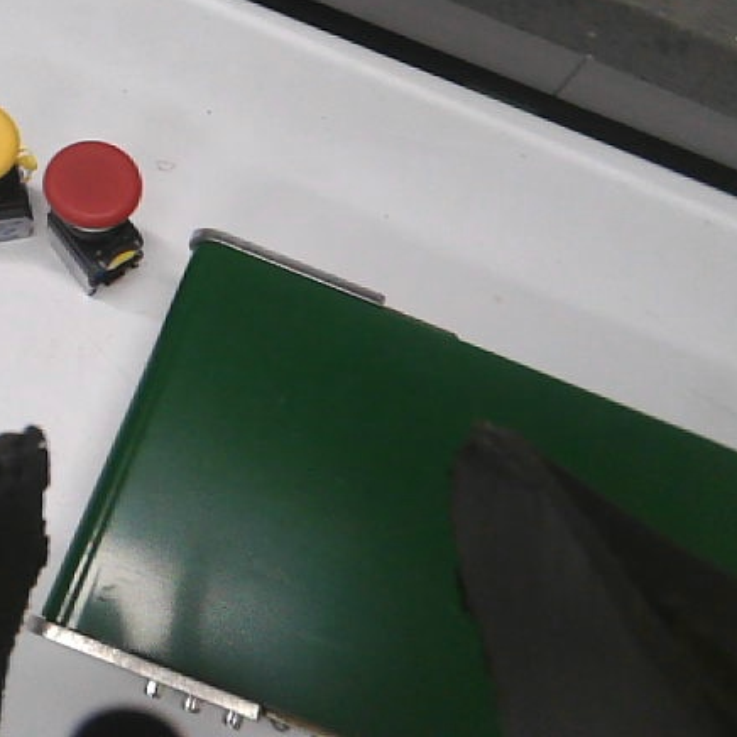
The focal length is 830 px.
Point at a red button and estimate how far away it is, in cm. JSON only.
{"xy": [90, 180], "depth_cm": 32.4}
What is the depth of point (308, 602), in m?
0.29
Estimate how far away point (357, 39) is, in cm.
46.0
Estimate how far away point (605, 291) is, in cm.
43.2
